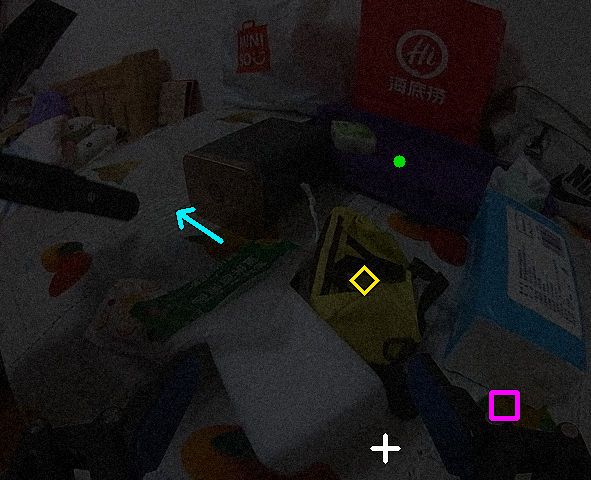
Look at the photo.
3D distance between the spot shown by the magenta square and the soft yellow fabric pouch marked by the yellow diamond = 128 millimetres
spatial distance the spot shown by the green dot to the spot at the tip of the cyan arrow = 278 millimetres
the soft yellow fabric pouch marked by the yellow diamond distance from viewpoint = 186 millimetres
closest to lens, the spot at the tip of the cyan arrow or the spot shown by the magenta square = the spot shown by the magenta square
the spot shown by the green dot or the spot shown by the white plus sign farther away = the spot shown by the green dot
